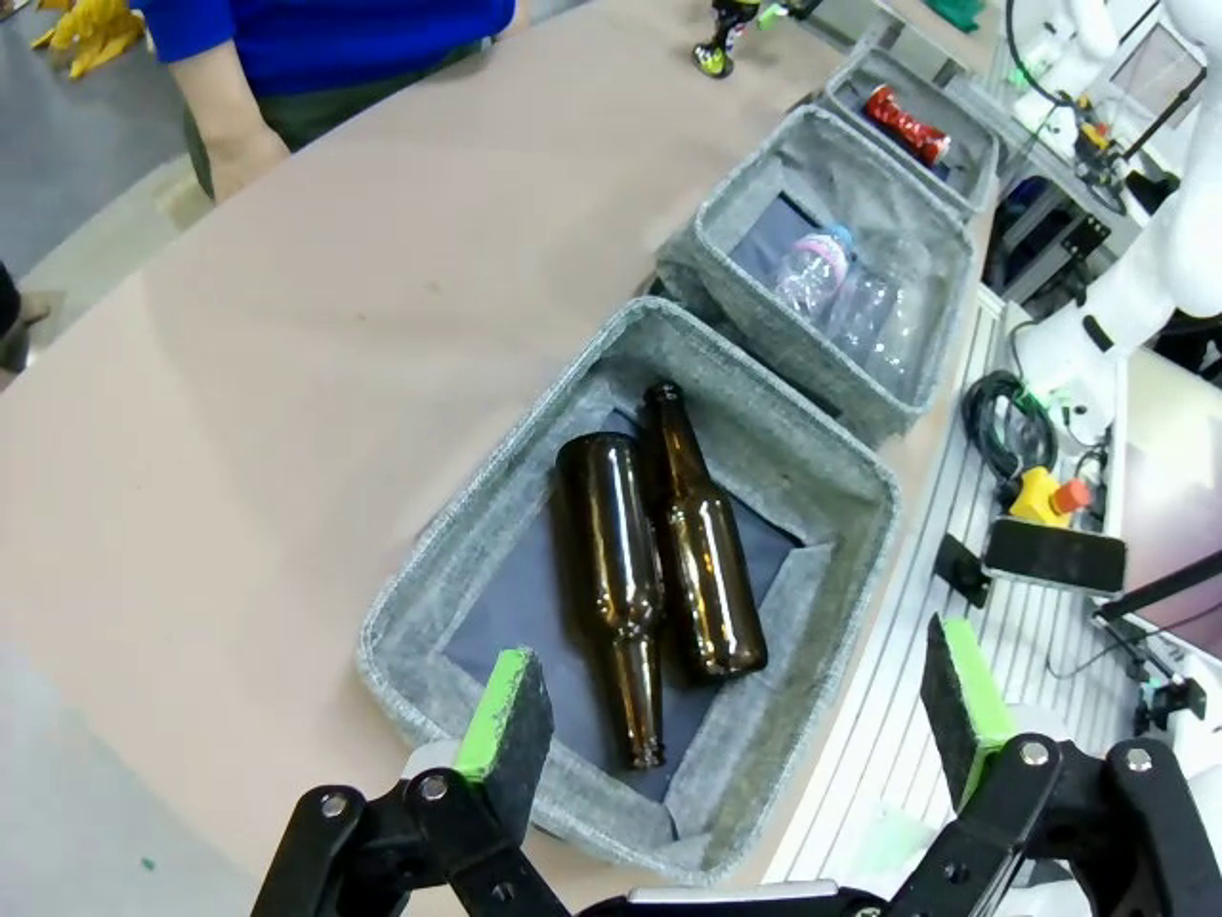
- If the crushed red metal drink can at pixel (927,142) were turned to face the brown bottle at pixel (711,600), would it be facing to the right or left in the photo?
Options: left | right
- left
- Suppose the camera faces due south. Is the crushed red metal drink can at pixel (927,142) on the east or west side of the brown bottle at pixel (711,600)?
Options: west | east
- west
